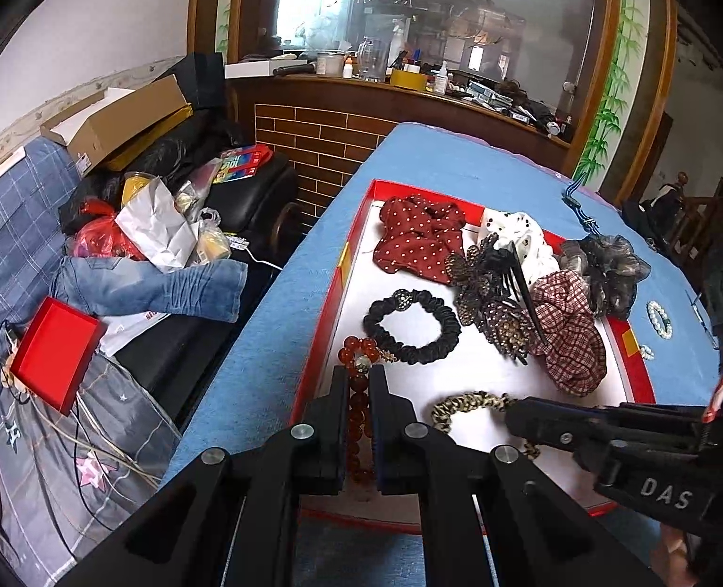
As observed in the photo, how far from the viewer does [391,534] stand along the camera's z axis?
0.328 feet

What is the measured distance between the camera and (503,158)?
550mm

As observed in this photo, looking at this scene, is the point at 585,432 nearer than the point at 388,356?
Yes

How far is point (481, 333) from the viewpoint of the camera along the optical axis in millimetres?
182

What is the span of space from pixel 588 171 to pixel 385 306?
1.134 m

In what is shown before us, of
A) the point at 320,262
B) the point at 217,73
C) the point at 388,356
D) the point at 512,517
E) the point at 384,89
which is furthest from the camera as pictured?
the point at 217,73

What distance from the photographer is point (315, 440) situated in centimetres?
7.7

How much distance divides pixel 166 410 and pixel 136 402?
0.074 metres

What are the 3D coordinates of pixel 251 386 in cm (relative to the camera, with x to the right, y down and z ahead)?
(-6.1, 5.2, 14.8)

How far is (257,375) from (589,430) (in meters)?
0.170

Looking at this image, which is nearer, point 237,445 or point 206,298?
point 237,445

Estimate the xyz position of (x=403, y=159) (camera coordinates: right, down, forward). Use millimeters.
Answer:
(66, -212, 421)

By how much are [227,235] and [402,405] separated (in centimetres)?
81.5

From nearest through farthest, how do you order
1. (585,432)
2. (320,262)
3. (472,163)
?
(585,432) → (320,262) → (472,163)

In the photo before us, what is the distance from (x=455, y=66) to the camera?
2.328 ft

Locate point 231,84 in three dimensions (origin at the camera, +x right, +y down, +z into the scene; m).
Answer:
(-0.506, -0.822, 0.830)

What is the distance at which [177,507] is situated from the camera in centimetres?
4.5

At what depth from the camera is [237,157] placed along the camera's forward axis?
837mm

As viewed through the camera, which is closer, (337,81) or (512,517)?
(512,517)

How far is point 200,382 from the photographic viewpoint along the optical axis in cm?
55.9

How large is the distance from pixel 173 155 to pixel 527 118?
3.329ft

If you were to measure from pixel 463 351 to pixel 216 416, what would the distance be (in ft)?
0.494

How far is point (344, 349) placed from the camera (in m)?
0.133
